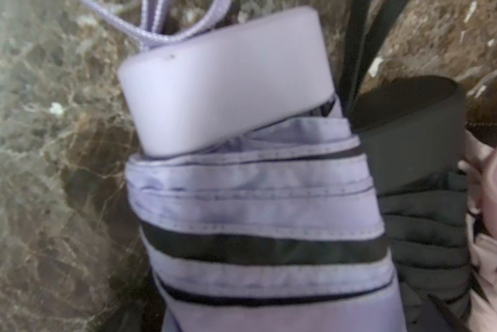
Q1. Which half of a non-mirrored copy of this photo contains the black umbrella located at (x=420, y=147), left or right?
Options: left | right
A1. right

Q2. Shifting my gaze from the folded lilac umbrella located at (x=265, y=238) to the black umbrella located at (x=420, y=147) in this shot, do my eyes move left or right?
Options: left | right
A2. right

